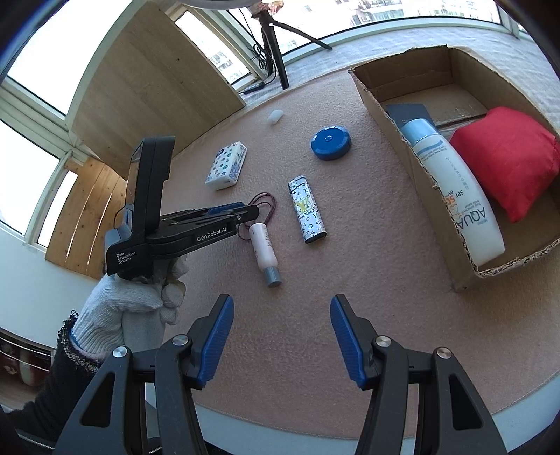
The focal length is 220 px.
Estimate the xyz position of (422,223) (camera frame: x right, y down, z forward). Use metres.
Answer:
(0.124, -0.017, 0.159)

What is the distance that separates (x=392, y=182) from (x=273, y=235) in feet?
0.463

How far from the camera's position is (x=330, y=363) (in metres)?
0.161

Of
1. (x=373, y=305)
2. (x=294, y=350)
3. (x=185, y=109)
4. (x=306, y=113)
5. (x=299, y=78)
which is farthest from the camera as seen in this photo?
(x=185, y=109)

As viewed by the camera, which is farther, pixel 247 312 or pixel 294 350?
pixel 247 312

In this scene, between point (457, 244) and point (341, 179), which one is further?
point (341, 179)

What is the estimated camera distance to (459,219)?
116 millimetres

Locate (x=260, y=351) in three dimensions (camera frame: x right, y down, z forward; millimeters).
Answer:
(-21, 111, 200)

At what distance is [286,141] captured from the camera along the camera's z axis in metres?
0.295

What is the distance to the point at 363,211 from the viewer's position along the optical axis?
19.5cm

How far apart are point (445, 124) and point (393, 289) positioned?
0.641ft

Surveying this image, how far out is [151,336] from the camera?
0.600 ft

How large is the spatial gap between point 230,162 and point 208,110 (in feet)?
0.882

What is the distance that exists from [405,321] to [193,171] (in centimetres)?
47.1

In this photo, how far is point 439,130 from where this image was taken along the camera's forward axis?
16.6cm

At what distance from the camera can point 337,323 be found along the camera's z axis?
9.8 centimetres

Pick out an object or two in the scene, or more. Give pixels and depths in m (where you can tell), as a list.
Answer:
- white sunscreen bottle [455,189]: 0.119 m
- red pouch [504,158]
- pink tube [263,250]: 0.222 m
- cardboard box [431,189]: 0.114 m

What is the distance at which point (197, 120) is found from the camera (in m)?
0.464
